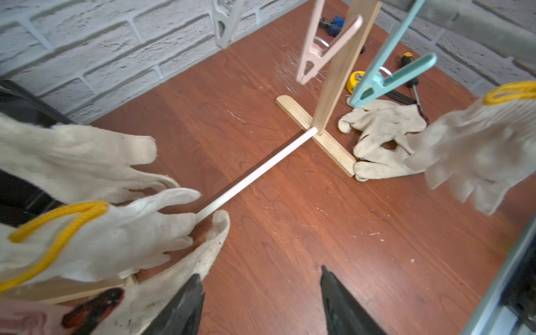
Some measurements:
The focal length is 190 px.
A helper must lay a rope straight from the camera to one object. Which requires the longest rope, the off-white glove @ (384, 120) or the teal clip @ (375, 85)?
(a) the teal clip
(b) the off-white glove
(b)
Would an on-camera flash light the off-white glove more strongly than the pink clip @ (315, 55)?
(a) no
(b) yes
(a)
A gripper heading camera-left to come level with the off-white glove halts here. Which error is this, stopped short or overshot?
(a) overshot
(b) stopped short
(a)
